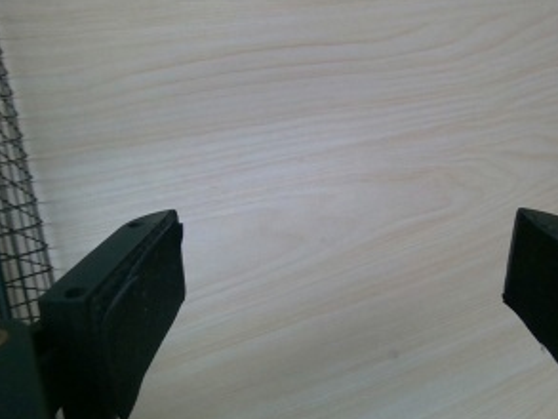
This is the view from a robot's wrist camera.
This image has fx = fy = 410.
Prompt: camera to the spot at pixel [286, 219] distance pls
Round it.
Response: ~26 cm

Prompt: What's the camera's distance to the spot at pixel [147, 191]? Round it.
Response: ~25 cm

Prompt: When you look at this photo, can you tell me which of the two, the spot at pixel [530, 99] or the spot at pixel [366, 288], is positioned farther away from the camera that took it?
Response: The spot at pixel [530, 99]

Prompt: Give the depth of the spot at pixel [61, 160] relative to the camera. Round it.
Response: ~25 cm

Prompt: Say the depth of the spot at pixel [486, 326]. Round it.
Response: ~28 cm

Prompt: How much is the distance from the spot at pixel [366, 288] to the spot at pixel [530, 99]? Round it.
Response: ~21 cm

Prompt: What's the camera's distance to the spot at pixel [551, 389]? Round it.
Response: ~27 cm

